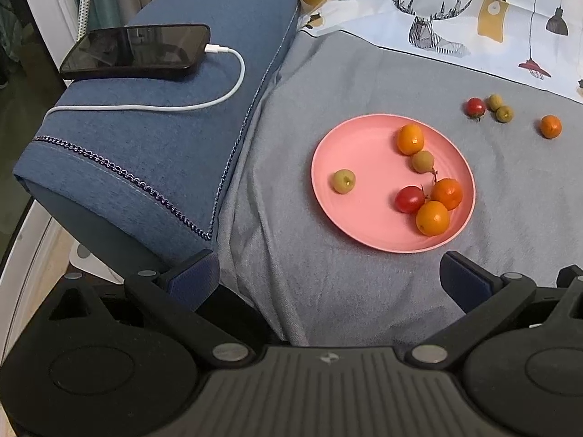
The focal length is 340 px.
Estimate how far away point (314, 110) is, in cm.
46.2
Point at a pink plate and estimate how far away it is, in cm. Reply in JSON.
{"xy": [368, 154], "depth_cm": 42.6}
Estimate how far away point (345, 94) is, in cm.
49.6
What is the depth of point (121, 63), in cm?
26.5
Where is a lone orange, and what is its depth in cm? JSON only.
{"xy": [551, 125], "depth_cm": 45.9}
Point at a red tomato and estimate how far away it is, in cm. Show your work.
Location: (410, 198)
Endpoints: (402, 212), (417, 187)
Apparent size = sqrt((417 - 402)**2 + (212 - 187)**2) = 29 px
Actual size ~ 3.3 cm
Depth = focal length * actual size / apparent size = 340 * 3.3 / 29 = 38.7 cm
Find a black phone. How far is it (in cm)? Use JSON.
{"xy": [136, 52], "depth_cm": 27.6}
